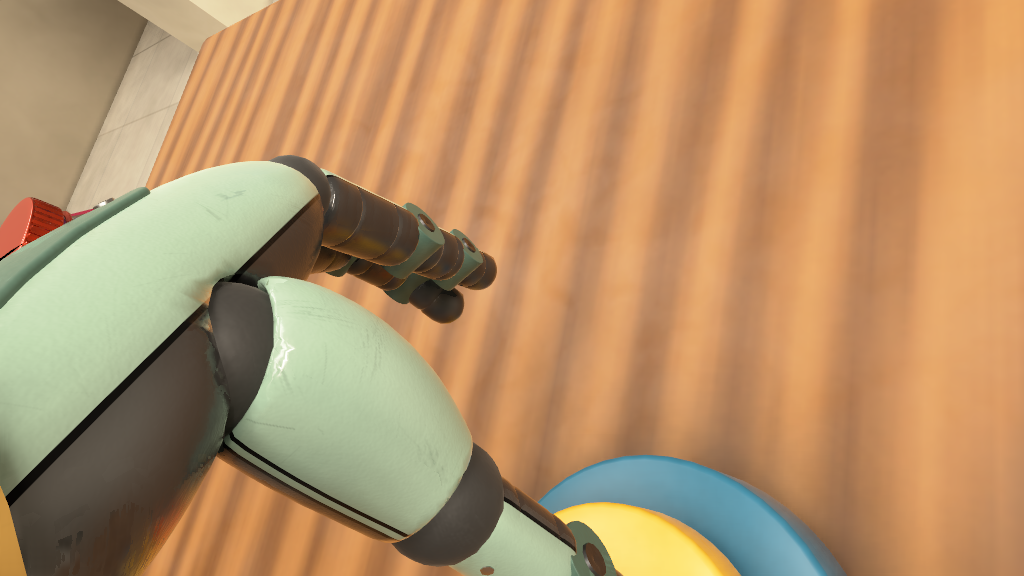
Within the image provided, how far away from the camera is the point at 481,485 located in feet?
0.303

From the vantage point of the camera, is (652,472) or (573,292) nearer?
(652,472)

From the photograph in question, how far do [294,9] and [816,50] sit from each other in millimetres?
544

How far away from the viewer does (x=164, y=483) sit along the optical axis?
0.196 ft

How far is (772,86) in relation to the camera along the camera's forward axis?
0.291 meters

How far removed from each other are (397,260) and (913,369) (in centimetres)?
18.3

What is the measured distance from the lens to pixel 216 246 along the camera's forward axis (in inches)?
3.11

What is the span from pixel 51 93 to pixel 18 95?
0.558ft

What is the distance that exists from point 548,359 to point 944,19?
0.712 ft

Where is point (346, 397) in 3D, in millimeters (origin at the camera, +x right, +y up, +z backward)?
(-20, -13, -77)

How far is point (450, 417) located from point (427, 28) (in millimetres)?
456

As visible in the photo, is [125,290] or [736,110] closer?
[125,290]

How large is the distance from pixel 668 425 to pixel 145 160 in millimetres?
3741

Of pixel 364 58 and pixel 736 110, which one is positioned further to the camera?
pixel 364 58

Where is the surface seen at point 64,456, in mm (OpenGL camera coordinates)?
(-36, -14, -52)

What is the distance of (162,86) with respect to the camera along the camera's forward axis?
361.8cm

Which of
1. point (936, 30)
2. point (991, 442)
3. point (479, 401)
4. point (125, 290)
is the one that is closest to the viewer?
point (125, 290)

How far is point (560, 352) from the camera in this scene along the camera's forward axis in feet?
1.017

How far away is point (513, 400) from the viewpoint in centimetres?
31.7

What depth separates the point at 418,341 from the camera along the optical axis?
37.2 cm

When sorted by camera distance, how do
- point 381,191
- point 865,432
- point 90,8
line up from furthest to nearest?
1. point 90,8
2. point 381,191
3. point 865,432

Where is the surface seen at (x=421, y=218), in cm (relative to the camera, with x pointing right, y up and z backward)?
(-2.1, 1.6, -15.1)

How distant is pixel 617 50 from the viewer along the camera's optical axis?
1.175 ft
